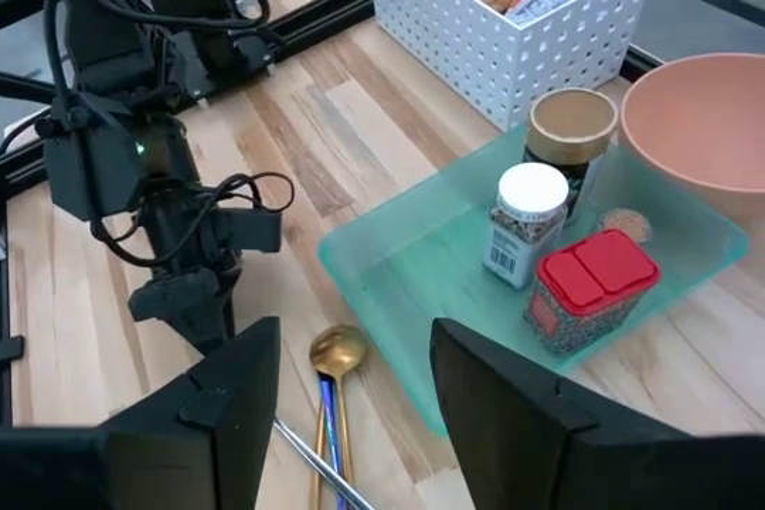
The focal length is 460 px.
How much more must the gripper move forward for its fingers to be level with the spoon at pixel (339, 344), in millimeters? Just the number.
253
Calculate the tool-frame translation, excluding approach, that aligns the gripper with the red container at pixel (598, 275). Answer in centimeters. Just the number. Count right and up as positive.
(17.6, -6.1)
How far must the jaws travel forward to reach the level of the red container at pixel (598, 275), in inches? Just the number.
7.2
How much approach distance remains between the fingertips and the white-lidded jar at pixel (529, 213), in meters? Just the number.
0.210
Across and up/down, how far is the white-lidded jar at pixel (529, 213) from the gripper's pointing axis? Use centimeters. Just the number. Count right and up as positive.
(13.5, -2.6)
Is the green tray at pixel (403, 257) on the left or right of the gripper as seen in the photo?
right
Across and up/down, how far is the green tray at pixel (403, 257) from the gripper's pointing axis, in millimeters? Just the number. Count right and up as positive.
(73, -99)
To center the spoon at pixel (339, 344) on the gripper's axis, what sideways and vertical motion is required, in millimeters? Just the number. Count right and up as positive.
(10, -155)
